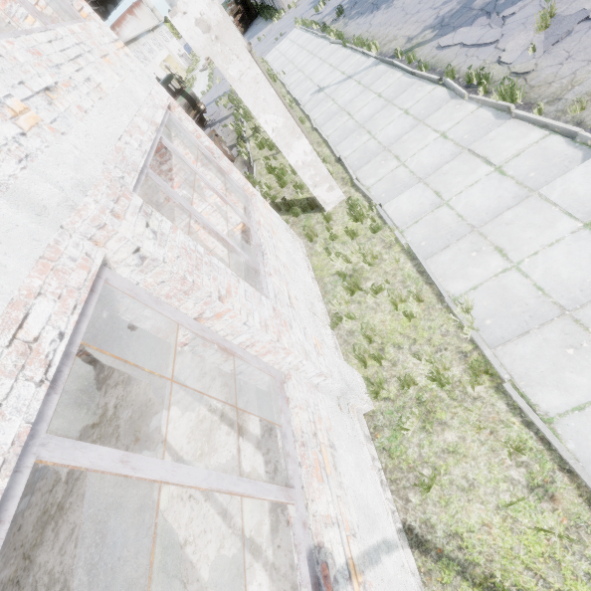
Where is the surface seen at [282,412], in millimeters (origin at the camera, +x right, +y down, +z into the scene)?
(-137, 1207, 3263)

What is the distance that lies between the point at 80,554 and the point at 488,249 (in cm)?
825

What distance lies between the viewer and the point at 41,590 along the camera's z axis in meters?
5.27

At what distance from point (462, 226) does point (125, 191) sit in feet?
17.3

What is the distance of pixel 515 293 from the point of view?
446cm

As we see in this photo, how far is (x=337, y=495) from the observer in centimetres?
300

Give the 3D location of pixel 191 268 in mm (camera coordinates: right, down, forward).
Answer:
(-882, -230, 2720)

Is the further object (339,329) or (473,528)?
(339,329)

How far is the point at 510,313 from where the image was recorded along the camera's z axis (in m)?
4.35

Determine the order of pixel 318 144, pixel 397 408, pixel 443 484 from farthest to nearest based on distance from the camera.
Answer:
pixel 318 144, pixel 397 408, pixel 443 484

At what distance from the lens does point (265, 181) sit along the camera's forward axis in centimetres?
1105

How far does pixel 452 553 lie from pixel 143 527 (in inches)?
164

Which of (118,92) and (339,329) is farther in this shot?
(339,329)

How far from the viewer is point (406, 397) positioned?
460 cm

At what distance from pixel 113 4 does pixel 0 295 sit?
26456 mm

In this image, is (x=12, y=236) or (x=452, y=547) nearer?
(x=12, y=236)

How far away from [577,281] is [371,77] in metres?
10.3

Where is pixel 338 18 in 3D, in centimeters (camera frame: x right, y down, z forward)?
(239, -1522, 1769)

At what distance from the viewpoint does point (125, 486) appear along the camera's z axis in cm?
540

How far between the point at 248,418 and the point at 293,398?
1496 millimetres

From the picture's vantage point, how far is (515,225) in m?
5.01

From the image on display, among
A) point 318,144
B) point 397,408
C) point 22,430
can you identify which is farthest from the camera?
point 318,144

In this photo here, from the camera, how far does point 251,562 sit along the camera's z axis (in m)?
3.44
